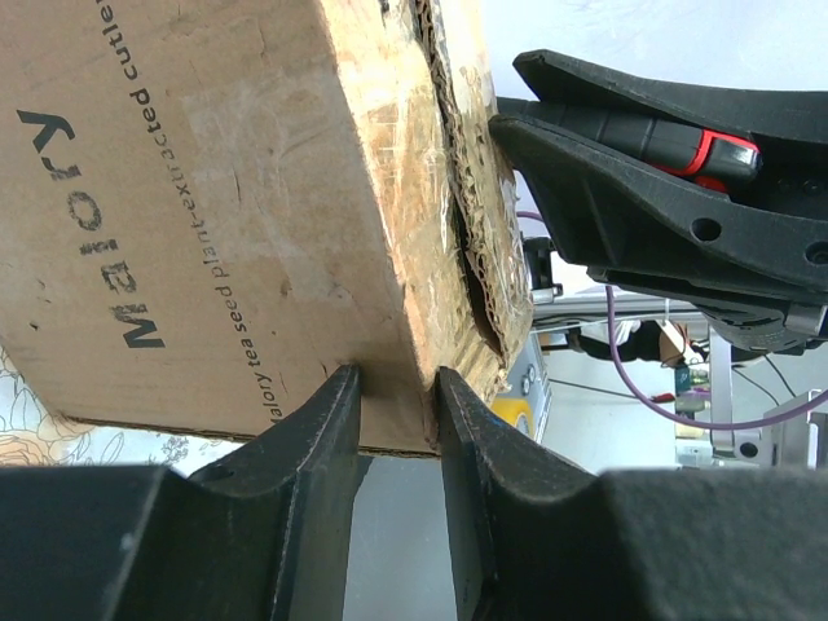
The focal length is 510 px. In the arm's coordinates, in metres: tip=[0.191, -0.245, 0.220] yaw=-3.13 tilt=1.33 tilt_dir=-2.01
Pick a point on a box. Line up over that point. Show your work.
Box: pixel (251, 201)
Where the gripper would land: (71, 386)
Error right in the picture ≈ -0.046 m (measured in the arm's xy plane; from this camera angle, the point appears right of the landing spot)
Error up in the picture ≈ 0.042 m
Picture right, in the arm's axes = (cos(yaw), sin(yaw)) = (cos(-3.13), sin(-3.13)) = (-1.000, -0.012)
Picture up, in the arm's axes = (-sin(yaw), cos(yaw)) = (0.012, -1.000)
Move = error right * picture right + error up * picture up = -0.046 * (-1.000, -0.012) + 0.042 * (0.012, -1.000) = (0.047, -0.041) m
Target = tip + move = (0.191, -0.245) + (0.047, -0.041) = (0.238, -0.286) m
Length of the move = sqrt(0.047^2 + (-0.041)^2) = 0.062 m
Lined up before the move (within 0.02 m)? 0.062 >= 0.02, so no
